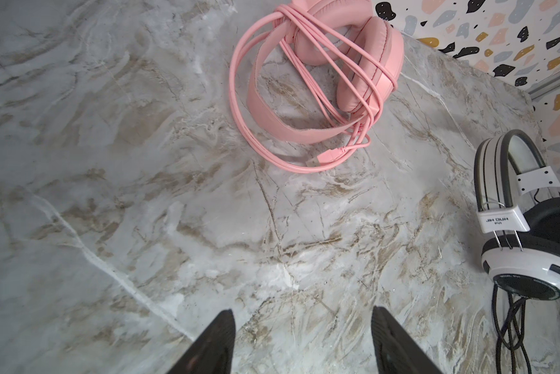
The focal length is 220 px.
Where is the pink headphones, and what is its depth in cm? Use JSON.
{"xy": [303, 20], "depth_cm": 23.6}
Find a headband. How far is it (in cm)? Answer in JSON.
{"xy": [496, 194], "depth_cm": 27.3}
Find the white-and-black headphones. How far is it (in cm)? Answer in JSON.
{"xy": [537, 261], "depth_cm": 26.3}
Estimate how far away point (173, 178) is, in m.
0.215
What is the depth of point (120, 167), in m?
0.200
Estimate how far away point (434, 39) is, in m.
0.489
